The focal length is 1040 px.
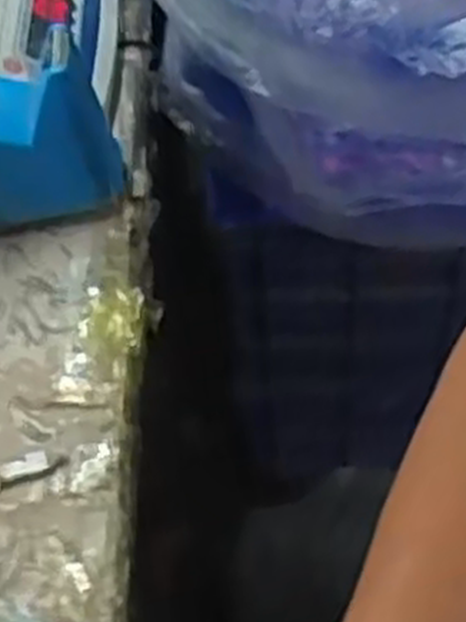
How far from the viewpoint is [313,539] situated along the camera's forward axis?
0.647 meters

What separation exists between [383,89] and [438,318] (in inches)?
12.89

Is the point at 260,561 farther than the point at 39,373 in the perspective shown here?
Yes

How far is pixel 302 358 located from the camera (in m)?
1.043

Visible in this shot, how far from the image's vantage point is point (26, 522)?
20.63 inches

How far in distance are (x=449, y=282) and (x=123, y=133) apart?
0.342m

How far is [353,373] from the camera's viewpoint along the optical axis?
1.064 meters

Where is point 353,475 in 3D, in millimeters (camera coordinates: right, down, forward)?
(78, 105, 667)

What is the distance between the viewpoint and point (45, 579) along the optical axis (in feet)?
1.673

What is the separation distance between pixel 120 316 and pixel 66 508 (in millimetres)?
116

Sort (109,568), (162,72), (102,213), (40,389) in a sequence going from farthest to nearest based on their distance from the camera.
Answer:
(162,72)
(102,213)
(40,389)
(109,568)

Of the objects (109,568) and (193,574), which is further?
(193,574)

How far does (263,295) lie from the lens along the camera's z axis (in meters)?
0.958

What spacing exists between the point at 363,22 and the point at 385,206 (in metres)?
0.175

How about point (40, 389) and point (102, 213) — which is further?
point (102, 213)

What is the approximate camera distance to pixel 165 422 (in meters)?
1.094

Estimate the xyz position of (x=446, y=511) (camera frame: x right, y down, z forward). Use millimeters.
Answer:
(80, 75, 389)

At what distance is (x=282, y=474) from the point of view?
1186 mm

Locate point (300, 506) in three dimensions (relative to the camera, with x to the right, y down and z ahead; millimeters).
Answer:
(45, 127, 682)

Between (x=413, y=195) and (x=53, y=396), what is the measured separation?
307 millimetres

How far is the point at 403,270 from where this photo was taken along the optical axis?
35.37 inches

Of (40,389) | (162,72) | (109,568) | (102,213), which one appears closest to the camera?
(109,568)

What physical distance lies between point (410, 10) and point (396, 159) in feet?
0.528
